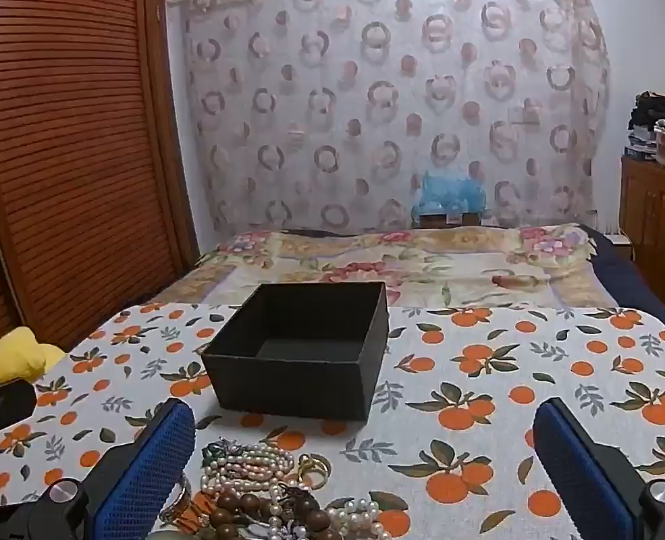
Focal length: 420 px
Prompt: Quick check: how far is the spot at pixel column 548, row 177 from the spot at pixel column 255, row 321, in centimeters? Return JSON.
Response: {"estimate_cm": 201.0}

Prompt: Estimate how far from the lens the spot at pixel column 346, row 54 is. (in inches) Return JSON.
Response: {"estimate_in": 78.0}

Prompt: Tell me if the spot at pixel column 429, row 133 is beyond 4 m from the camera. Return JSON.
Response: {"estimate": false}

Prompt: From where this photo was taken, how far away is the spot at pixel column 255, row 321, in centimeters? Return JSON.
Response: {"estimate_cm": 40.1}

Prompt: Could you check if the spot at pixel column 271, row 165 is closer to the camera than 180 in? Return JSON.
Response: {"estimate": true}

